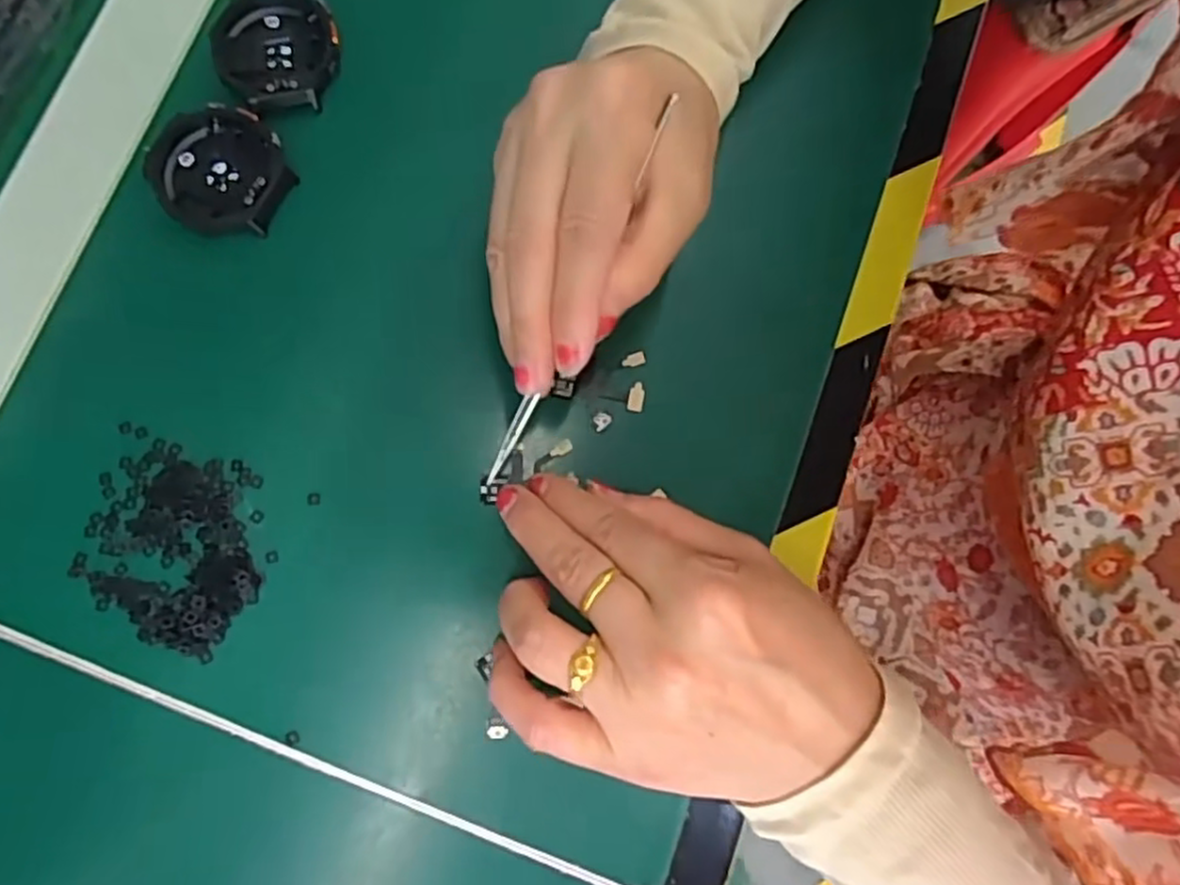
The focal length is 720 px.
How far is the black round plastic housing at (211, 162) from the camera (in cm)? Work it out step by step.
Opposite edges: (143, 173), (297, 174)
Actual size ≈ 6.0 cm
Size in the image = √((297 - 143)² + (174 - 173)²) = 154 px
Depth = focal length × actual size / size in the image = 720 × 6.0 / 154 = 28.1 cm
